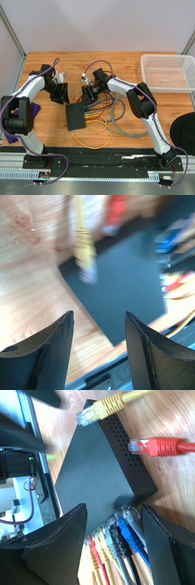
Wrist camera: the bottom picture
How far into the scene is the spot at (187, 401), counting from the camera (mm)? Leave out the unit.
102
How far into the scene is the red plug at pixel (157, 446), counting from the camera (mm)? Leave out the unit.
116
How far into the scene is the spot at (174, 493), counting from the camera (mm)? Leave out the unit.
120
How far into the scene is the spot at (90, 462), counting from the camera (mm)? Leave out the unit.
168
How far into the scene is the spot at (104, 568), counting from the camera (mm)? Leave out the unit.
203
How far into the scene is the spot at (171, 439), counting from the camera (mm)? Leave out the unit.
108
